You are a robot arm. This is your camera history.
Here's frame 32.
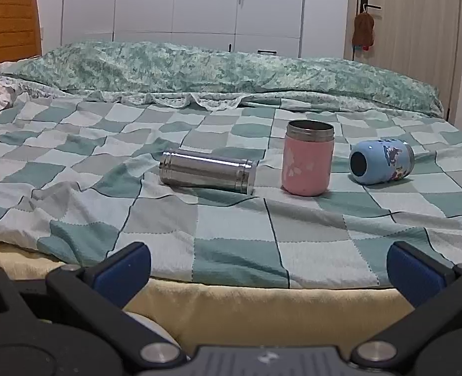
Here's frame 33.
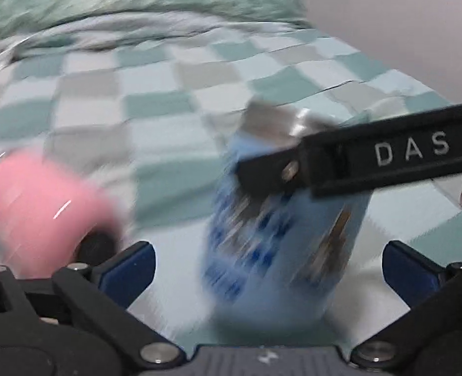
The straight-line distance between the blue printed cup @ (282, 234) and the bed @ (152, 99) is 15.5 in.
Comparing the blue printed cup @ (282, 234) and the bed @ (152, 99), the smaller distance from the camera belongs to the blue printed cup.
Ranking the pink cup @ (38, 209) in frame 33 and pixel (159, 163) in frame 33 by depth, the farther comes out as pixel (159, 163) in frame 33.
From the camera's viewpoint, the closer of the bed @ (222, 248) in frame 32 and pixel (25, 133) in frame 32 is the bed @ (222, 248) in frame 32.
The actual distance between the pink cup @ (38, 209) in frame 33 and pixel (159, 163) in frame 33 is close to 6.8 in.
